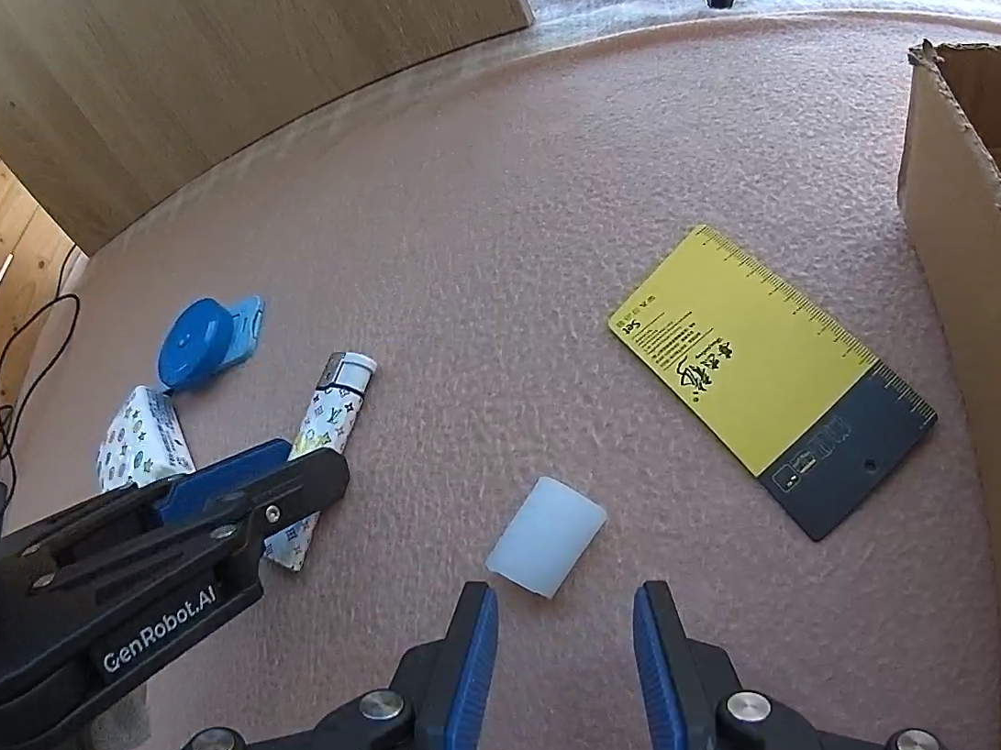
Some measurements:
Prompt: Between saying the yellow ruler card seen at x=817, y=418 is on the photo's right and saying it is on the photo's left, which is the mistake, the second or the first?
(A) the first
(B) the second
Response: B

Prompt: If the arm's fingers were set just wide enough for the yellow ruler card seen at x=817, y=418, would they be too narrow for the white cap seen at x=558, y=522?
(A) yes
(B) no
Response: B

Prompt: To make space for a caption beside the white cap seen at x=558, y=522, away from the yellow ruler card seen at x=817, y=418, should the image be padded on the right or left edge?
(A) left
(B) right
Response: A

